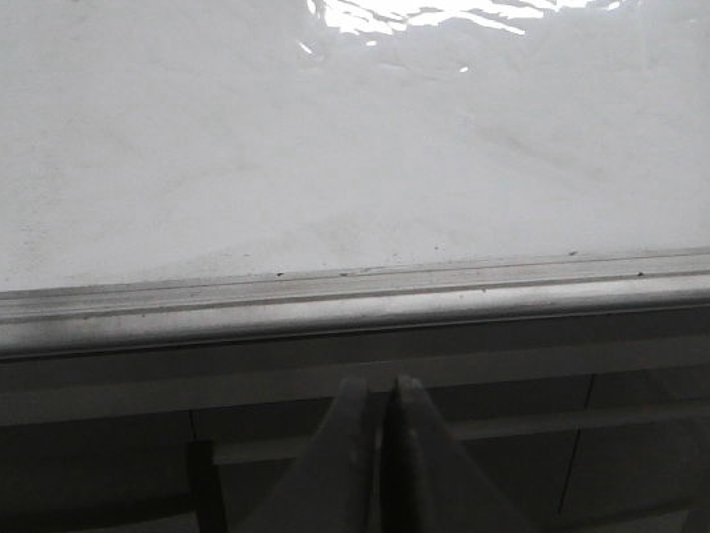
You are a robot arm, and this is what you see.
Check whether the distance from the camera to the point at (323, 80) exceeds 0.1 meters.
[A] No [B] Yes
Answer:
B
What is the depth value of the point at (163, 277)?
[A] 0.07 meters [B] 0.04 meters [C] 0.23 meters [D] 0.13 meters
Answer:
C
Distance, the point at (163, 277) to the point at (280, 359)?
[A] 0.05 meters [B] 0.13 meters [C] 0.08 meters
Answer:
A
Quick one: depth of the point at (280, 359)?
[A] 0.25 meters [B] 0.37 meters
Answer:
A
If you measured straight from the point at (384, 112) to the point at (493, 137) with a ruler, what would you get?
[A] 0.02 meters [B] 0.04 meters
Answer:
B
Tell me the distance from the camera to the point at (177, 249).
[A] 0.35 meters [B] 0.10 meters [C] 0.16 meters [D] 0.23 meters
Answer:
D
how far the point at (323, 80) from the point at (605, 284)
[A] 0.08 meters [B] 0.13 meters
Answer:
B
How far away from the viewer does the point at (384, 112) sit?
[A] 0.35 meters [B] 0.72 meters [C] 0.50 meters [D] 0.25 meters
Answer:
D
